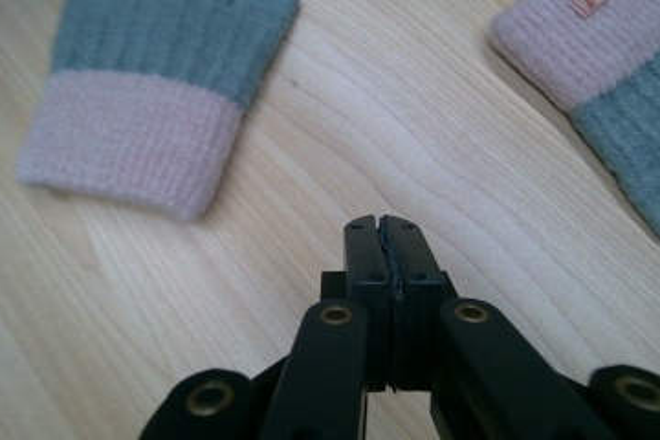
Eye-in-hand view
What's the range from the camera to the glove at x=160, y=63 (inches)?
Around 6.9 inches.
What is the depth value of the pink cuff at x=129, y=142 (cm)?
Around 16.0 centimetres.
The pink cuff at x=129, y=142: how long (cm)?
Around 8.0 centimetres.
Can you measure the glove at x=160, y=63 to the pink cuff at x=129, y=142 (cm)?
Around 4.1 centimetres.
